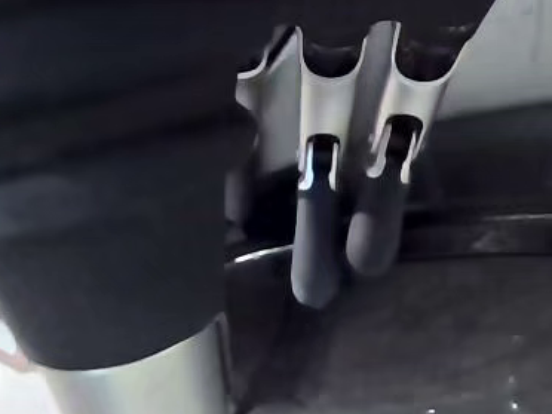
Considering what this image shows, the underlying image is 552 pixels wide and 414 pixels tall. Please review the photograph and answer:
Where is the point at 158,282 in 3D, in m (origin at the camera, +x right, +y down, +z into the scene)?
(-0.014, 0.009, 0.052)

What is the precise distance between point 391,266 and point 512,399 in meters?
0.056

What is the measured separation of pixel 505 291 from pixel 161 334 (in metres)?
0.105

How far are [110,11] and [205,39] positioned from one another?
10mm

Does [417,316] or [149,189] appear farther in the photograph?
[417,316]

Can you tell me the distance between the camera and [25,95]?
0.132ft

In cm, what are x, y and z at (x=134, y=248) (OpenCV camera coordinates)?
(-1.6, 0.5, 4.9)

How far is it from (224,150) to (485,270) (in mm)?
100

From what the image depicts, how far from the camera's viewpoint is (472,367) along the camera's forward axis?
0.134 metres

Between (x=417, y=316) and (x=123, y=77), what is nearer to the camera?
(x=123, y=77)

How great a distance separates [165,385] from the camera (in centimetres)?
5.9

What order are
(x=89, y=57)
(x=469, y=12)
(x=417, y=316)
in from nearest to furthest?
(x=89, y=57) < (x=469, y=12) < (x=417, y=316)

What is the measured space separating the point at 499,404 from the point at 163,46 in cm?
14.2

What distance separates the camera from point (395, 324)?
137 millimetres

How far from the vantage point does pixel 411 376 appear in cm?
13.9

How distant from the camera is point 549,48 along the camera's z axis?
15.0 centimetres

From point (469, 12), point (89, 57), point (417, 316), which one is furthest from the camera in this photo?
point (417, 316)

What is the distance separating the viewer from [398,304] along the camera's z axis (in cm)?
13.6

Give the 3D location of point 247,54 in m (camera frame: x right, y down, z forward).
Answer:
(-0.003, -0.017, 0.053)

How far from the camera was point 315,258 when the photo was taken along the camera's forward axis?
0.454 ft

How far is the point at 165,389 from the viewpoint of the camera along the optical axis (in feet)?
0.196

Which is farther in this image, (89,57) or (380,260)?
(380,260)
